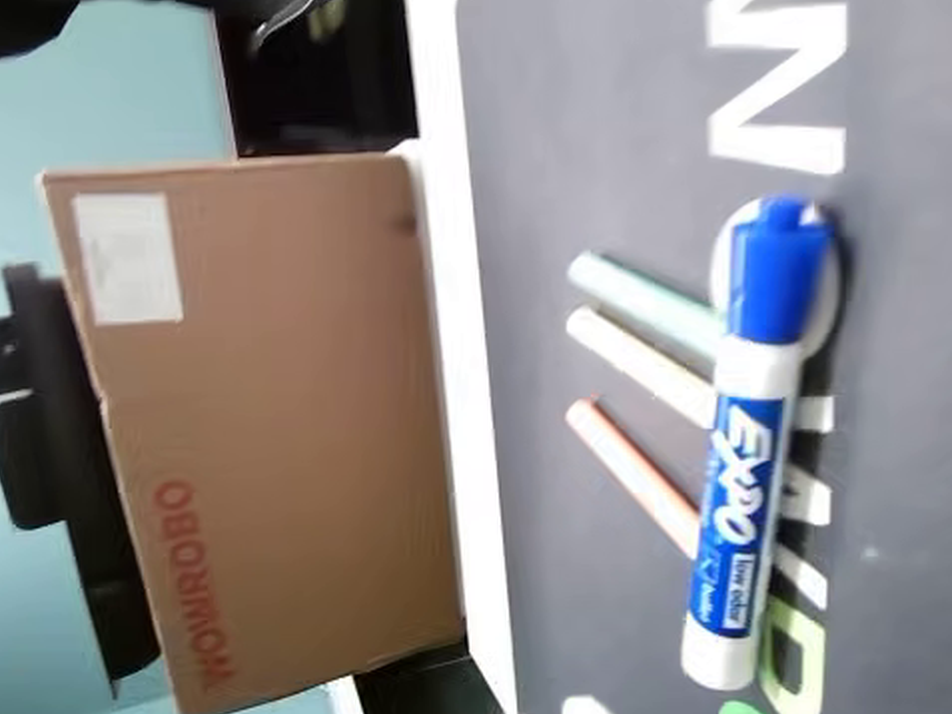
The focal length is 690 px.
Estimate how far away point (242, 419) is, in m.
0.441
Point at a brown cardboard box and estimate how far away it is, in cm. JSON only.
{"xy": [258, 429], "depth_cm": 44.7}
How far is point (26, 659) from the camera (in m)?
2.561
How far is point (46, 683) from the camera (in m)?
2.627
